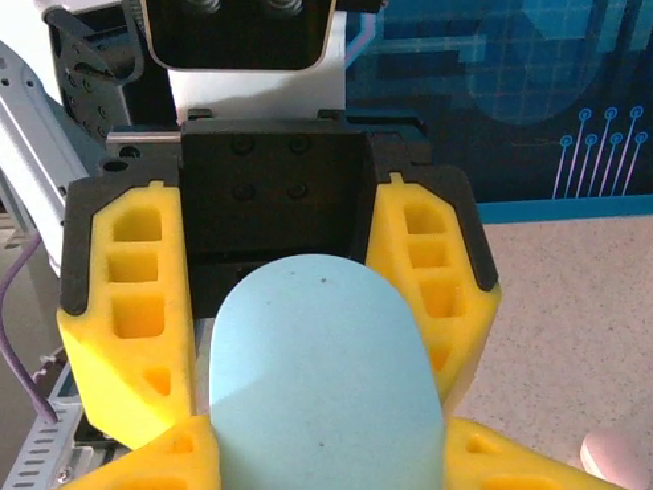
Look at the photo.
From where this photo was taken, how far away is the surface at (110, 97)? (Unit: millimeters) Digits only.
249
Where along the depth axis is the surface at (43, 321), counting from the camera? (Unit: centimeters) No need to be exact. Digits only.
62
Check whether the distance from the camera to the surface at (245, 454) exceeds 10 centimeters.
no
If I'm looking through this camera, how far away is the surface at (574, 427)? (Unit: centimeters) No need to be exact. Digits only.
47
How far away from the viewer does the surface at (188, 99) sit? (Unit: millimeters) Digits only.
156
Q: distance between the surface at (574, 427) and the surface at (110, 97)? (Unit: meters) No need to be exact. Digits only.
0.46
